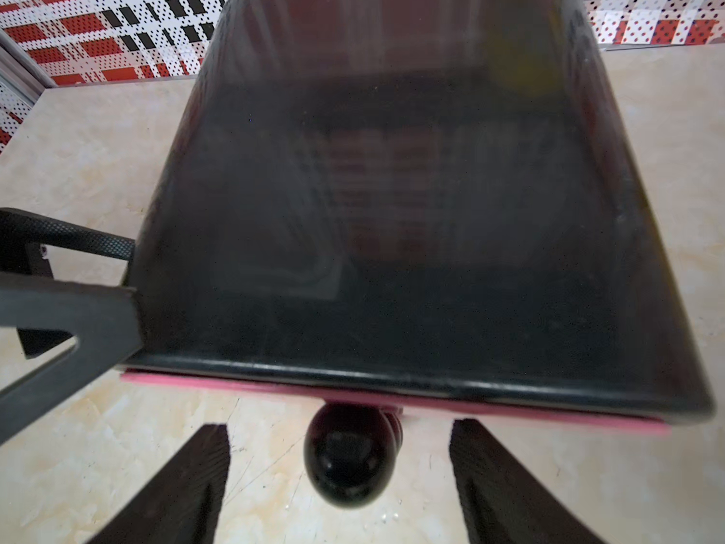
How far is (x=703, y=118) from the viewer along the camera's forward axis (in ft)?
1.079

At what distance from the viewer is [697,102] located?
0.338 metres

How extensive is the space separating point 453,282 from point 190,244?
0.095 meters

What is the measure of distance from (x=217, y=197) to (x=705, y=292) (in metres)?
0.350

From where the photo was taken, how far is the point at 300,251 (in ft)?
0.368

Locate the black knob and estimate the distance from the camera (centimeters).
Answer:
[346, 459], 10.5 centimeters

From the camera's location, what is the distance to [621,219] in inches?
4.25

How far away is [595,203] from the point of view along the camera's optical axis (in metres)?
0.111

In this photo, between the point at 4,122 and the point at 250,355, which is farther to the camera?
the point at 4,122

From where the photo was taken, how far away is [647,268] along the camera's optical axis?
0.331 feet

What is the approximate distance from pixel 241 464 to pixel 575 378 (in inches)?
10.13

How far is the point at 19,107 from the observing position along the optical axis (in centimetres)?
50.2

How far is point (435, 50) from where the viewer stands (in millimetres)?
144

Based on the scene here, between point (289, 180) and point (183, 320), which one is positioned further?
point (289, 180)

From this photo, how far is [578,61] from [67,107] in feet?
2.248

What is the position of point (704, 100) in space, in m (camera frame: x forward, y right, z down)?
(0.337, 0.328, -0.155)

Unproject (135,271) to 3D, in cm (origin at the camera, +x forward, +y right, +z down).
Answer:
(11.4, -8.5, 0.0)

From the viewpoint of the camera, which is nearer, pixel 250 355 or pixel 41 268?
pixel 250 355
